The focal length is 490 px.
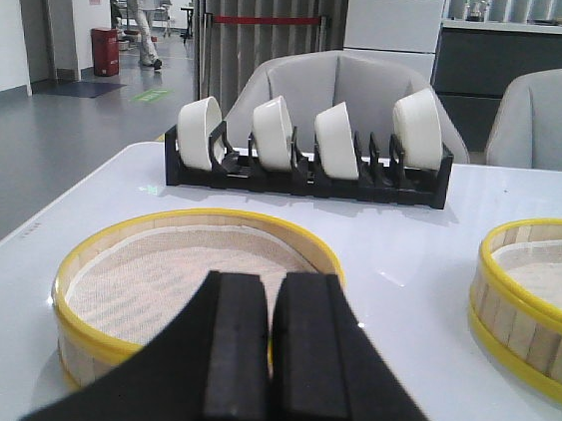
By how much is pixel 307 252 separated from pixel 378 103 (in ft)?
2.137

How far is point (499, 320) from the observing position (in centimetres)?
39.9

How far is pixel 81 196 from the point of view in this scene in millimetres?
670

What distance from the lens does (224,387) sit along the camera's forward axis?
7.5cm

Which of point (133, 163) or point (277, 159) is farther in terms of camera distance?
point (133, 163)

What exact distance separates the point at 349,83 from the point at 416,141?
16.31 inches

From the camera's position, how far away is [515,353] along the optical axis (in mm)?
385

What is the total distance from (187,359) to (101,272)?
369 millimetres

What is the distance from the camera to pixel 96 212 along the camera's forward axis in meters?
0.623

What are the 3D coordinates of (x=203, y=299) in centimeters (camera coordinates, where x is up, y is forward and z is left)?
(-1.8, 10.0, 1.6)

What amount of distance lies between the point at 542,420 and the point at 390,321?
0.135 metres

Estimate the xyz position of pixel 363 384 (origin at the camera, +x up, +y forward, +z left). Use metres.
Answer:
(-0.027, 0.078, -0.013)

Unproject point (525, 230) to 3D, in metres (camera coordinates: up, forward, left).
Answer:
(-0.020, 0.500, -0.245)

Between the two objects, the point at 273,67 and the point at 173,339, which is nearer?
the point at 173,339

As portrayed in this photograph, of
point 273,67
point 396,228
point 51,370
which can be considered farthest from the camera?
point 273,67

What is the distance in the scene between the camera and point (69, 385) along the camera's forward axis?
0.348 meters

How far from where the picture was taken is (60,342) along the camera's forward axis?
33.8 centimetres

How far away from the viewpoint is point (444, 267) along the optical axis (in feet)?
1.788

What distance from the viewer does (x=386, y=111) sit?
1.011 m

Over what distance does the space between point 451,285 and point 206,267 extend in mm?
252

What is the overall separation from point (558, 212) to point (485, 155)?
0.959 ft

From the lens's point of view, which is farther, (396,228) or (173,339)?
(396,228)

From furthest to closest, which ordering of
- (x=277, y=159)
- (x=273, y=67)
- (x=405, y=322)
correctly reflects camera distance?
(x=273, y=67), (x=277, y=159), (x=405, y=322)
